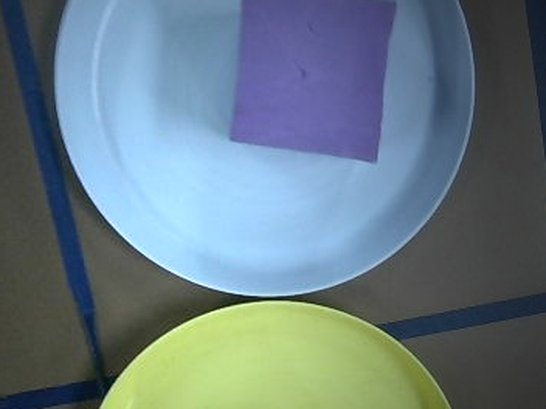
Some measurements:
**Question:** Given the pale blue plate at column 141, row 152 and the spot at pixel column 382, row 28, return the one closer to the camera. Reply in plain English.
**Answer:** The spot at pixel column 382, row 28.

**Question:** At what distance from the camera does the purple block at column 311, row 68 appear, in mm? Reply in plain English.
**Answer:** Somewhere near 301 millimetres.

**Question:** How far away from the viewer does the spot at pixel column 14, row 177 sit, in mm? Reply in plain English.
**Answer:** I'd say 361 millimetres.

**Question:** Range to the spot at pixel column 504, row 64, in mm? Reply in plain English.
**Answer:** About 358 millimetres from the camera.

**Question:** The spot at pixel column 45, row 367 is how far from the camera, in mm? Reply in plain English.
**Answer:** The depth is 372 millimetres.

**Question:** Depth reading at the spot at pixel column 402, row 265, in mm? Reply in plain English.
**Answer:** Roughly 371 millimetres from the viewpoint.

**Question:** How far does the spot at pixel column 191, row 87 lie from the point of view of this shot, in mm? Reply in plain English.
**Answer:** Close to 353 millimetres.

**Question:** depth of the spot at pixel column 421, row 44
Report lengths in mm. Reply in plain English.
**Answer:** Roughly 351 millimetres.

